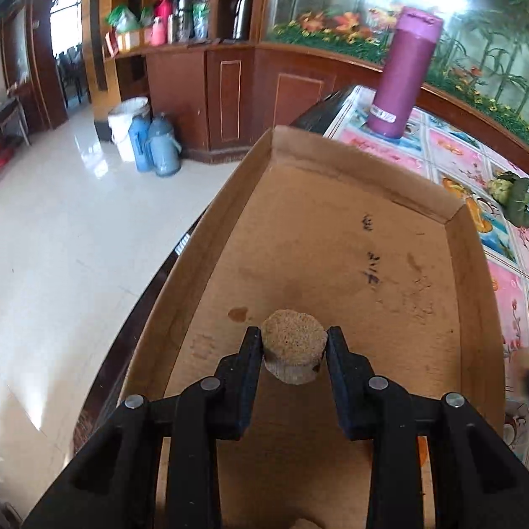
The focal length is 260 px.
To touch the pale round chunk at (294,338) and then the purple bottle at (390,117), should the gripper travel to the right or left?
right

If the frame were rotated by one half-turn, where would the purple bottle at (390,117) sit relative to the pale round chunk, left or right?
left

If a photographer sorted just the purple bottle at (390,117) and the pale round chunk into near and far layers, would the purple bottle at (390,117) go in the foreground or the background?
the background

Does the purple bottle at (390,117) fail to be nearer the camera than the pale round chunk?
yes

